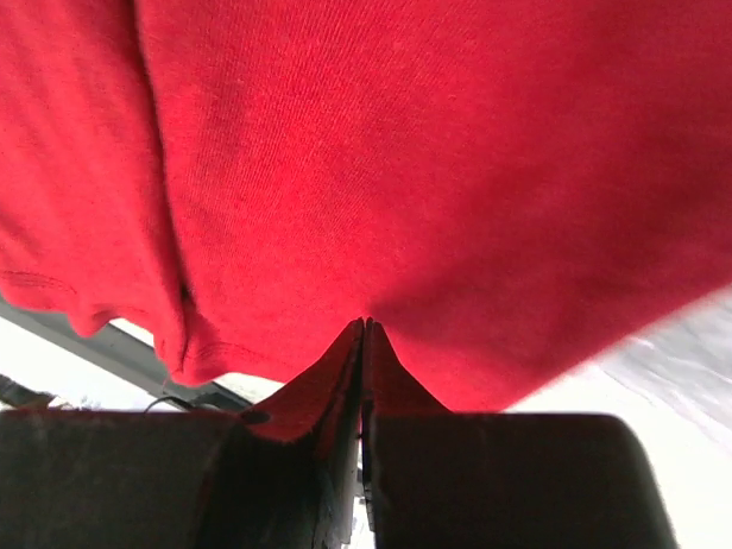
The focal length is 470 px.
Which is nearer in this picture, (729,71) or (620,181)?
(729,71)

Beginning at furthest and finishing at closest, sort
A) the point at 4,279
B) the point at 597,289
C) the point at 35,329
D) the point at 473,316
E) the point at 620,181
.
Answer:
1. the point at 35,329
2. the point at 4,279
3. the point at 473,316
4. the point at 597,289
5. the point at 620,181

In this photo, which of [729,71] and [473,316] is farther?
[473,316]

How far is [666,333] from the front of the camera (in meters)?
0.120

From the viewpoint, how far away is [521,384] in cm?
15.8

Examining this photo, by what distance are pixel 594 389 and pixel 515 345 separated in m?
0.036

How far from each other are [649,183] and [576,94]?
24mm

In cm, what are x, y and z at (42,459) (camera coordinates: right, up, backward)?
(-2.2, -1.3, -3.3)

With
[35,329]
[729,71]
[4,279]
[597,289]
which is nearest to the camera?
[729,71]

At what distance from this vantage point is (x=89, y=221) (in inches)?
6.54

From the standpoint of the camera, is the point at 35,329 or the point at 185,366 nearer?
the point at 185,366

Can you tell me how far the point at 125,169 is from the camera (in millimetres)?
132

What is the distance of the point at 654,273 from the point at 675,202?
20 millimetres

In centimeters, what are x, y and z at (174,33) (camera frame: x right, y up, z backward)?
(-3.9, 4.9, -9.5)

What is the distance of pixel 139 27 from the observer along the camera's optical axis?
0.098 meters

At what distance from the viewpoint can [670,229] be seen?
93 mm

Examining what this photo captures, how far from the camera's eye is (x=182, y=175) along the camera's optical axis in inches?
5.07

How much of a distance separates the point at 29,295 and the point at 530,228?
0.214 metres

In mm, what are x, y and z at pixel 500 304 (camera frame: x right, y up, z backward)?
(39, -9, -132)

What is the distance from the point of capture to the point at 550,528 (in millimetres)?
29

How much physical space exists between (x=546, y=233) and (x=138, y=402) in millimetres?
463

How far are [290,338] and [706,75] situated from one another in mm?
154

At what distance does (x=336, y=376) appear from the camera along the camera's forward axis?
98 millimetres
